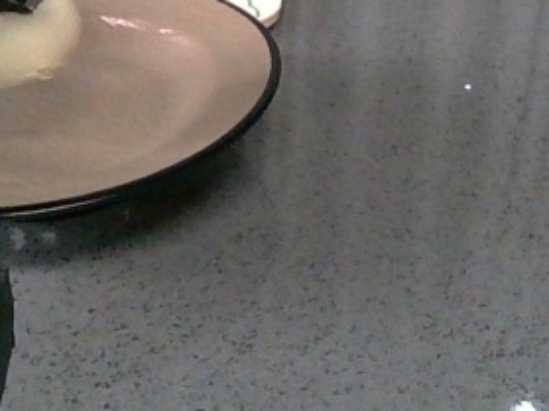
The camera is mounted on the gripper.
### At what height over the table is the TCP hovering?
~0.148 metres

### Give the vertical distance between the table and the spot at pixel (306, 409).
~0.000 metres

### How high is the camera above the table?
~0.219 metres

